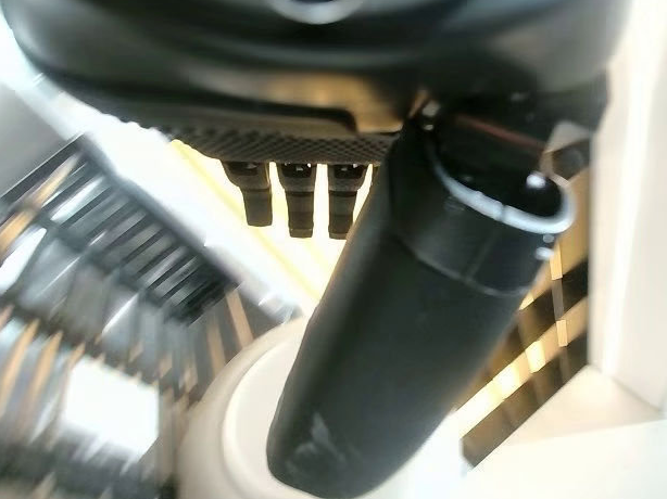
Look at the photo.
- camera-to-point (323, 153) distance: 7.4 cm
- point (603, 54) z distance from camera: 4.7 cm
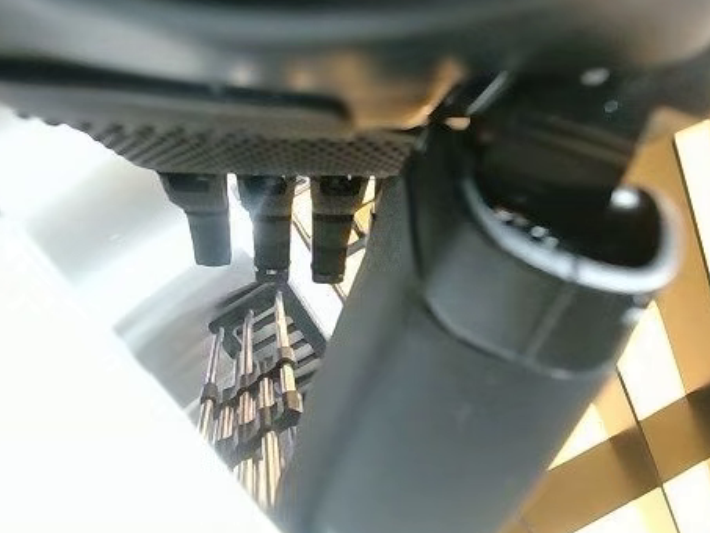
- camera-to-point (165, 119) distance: 6.6 cm
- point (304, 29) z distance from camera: 4.9 cm
